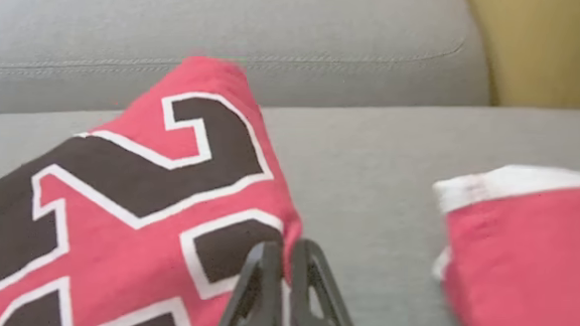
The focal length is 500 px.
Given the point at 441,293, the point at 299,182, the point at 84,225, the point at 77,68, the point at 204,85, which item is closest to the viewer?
the point at 84,225

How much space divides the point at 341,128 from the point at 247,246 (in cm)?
22.3

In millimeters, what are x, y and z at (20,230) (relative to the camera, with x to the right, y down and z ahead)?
(-68, 17, 123)

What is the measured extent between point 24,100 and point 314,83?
276mm

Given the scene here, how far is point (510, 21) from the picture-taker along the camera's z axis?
483 mm

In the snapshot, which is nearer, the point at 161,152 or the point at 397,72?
the point at 161,152

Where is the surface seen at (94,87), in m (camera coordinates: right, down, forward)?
(-0.183, -0.071, 0.470)

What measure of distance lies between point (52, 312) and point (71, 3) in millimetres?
481

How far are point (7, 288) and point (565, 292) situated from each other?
0.162 m

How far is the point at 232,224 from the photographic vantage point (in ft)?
0.348

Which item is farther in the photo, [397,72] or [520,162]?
[397,72]

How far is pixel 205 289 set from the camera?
103mm

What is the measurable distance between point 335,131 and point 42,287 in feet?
0.740

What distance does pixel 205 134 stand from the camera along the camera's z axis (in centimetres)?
12.3

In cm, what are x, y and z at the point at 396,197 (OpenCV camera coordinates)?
(5.4, 1.8, 25.4)

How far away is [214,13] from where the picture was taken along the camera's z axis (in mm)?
488

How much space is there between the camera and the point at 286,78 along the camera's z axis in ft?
1.502

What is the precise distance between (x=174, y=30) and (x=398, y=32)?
0.678 feet

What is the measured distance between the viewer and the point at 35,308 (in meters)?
0.109

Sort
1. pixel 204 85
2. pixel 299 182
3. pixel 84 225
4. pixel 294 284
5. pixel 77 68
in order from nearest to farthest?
pixel 294 284 → pixel 84 225 → pixel 204 85 → pixel 299 182 → pixel 77 68

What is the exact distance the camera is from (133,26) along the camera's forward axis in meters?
0.485

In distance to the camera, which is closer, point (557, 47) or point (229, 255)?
point (229, 255)

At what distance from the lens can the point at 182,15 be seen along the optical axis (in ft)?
1.604
